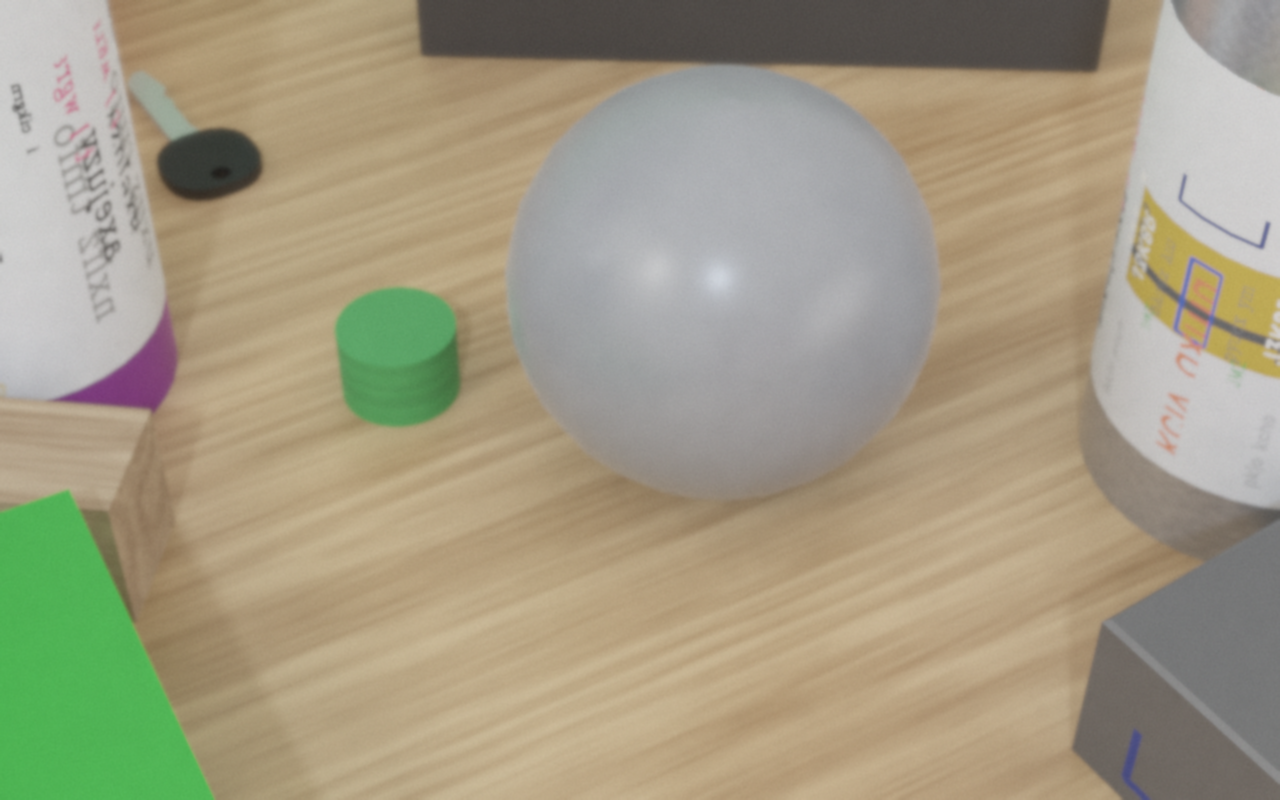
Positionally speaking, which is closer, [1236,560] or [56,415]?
[1236,560]

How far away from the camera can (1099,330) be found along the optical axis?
1.085 feet

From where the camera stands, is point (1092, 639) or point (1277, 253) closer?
point (1277, 253)

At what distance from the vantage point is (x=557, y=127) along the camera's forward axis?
1.350ft

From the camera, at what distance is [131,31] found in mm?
437

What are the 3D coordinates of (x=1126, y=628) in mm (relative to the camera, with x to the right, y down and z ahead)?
(66, 31, 277)

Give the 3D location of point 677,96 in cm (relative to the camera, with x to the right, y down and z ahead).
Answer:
(0.6, -4.5, 30.3)

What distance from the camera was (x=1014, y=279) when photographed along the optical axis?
1.237ft

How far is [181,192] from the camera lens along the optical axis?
393mm

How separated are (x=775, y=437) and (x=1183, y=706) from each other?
0.227 ft

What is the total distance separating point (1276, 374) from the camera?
0.30 metres

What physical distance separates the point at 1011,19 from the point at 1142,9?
0.04m

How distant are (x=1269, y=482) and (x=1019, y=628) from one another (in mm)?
44

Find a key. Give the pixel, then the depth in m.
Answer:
[196,150], 0.401 m

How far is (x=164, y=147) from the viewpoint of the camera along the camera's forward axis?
40.1cm

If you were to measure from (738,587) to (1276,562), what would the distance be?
3.22 inches

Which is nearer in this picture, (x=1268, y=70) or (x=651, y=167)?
(x=1268, y=70)

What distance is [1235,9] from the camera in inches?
10.60
